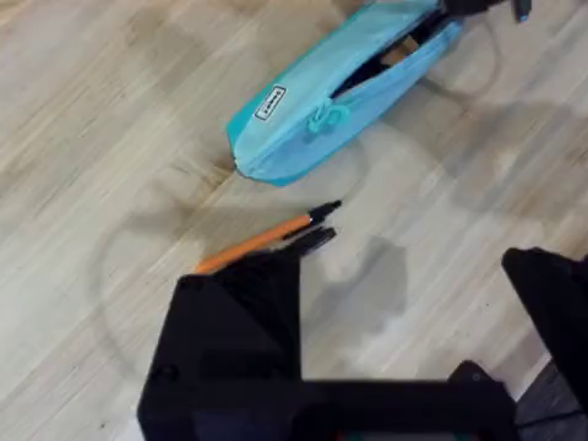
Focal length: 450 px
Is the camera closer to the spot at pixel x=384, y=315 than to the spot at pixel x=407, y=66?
no

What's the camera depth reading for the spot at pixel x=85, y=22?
40.3 centimetres

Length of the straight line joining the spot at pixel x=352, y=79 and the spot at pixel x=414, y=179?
12.6 centimetres

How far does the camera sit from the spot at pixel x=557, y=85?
46.8 centimetres

